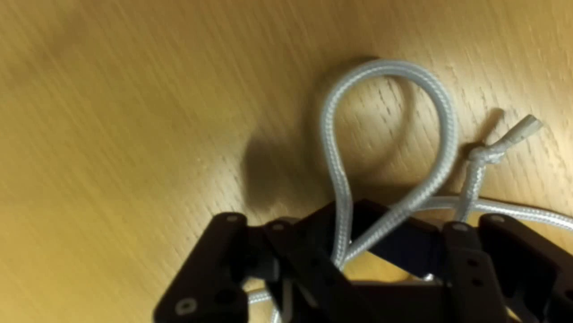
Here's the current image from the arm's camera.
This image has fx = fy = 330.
Tell me the distance from the viewpoint to point <100, 73>. Measure in cm. No need to be exact. 15 cm
How far from the camera would you say point <308, 294> is? Measure in cm. No need to be exact. 8 cm
Is point <280, 256> or point <118, 95> the nearer one? point <280, 256>
What's the difference between how far point <8, 278> is and how far point <332, 218> is from the camera? Measure in cm. No need to be exact. 3 cm
Estimate, in the real 3D scene, the distance from point <8, 278> to point <332, 218>. Measure in cm. No need to be exact. 18 cm
